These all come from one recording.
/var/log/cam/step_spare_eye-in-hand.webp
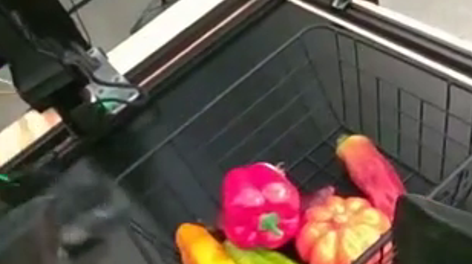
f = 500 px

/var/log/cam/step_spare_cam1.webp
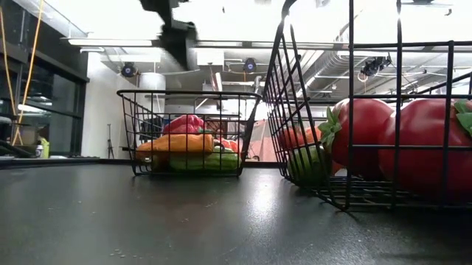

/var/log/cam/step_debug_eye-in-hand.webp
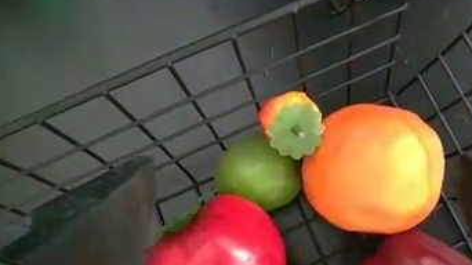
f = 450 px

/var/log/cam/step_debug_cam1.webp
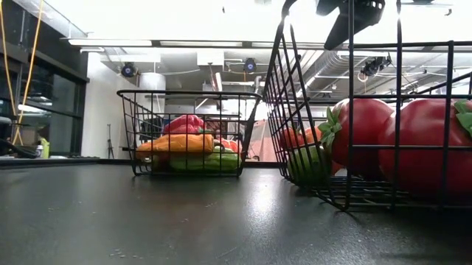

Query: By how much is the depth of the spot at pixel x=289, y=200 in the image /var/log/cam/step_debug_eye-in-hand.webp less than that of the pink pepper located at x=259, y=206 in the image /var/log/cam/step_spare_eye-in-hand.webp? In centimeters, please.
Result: 17.2 cm
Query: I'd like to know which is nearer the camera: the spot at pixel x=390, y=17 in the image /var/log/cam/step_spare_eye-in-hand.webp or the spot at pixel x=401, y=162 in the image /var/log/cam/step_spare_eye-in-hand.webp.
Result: The spot at pixel x=401, y=162 in the image /var/log/cam/step_spare_eye-in-hand.webp
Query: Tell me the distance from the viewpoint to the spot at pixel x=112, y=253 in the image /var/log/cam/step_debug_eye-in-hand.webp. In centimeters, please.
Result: 8.7 cm
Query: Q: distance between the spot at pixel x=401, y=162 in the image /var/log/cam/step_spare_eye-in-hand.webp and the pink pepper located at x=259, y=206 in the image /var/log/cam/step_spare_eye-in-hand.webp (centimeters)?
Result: 18.1 cm
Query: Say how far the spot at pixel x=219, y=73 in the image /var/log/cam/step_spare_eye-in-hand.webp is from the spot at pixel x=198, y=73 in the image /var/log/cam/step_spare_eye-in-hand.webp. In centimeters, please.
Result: 3.7 cm
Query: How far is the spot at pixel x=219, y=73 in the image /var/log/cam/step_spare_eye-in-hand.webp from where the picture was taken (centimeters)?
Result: 72.6 cm
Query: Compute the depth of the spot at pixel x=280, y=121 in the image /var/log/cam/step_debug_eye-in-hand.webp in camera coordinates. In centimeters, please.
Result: 23.5 cm
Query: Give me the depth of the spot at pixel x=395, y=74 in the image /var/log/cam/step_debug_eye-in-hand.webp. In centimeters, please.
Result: 30.1 cm
